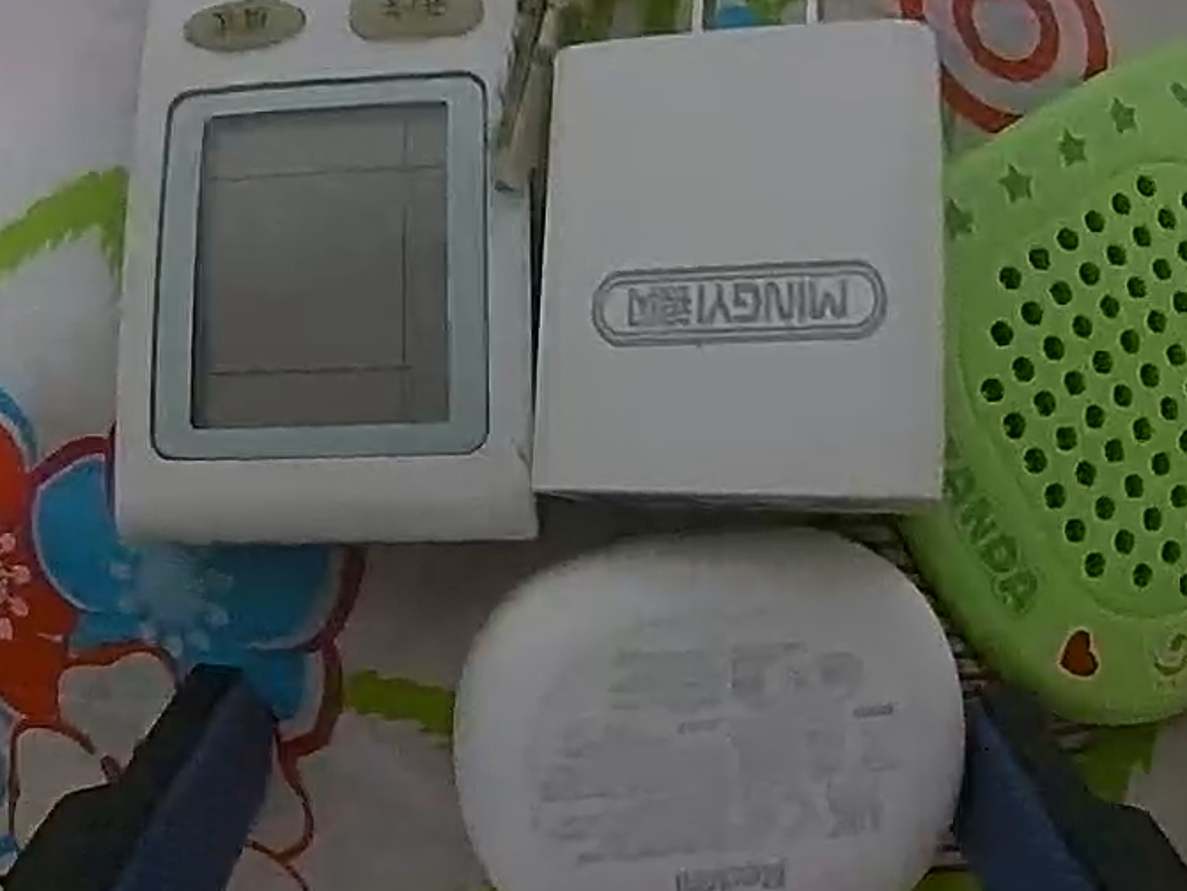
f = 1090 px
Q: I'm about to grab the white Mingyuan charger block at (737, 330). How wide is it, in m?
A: 0.037 metres, roughly.
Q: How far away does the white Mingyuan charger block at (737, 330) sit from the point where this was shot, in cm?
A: That's 9.9 centimetres.
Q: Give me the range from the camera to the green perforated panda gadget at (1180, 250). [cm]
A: About 12.3 centimetres from the camera.
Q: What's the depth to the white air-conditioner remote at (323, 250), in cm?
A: I'd say 10.9 centimetres.
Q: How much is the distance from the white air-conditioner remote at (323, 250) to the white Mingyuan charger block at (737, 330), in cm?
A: Somewhere around 4.3 centimetres.
